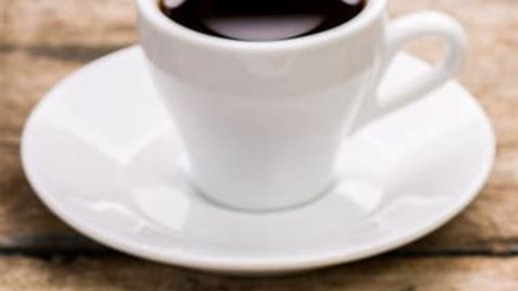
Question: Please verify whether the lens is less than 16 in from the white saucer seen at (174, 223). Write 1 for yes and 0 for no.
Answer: 0

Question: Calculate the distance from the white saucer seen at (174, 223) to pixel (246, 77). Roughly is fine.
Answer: ~2 in.

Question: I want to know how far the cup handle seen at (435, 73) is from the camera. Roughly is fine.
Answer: ~26 in.

